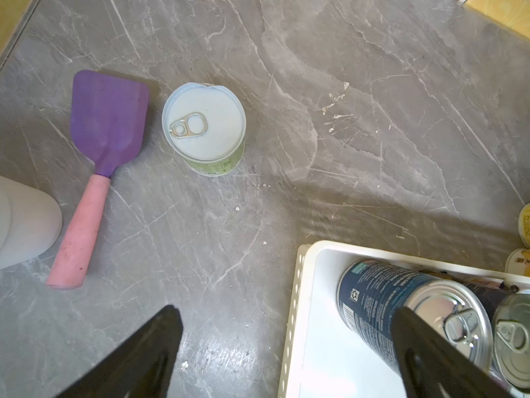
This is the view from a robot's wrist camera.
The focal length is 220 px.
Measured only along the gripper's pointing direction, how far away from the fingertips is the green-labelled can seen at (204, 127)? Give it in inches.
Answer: ~6.0 inches
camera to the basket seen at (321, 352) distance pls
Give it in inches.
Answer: ~10.2 inches
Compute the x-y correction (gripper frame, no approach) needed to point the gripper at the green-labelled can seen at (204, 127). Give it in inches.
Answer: 2.9 inches to the left, 1.8 inches up
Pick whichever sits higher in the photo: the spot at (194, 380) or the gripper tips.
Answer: the gripper tips
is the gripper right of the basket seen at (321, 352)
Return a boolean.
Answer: false
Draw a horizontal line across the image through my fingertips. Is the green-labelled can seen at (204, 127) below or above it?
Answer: above
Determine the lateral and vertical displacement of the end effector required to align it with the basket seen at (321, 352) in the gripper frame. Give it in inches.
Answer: 1.8 inches to the right, 7.3 inches down
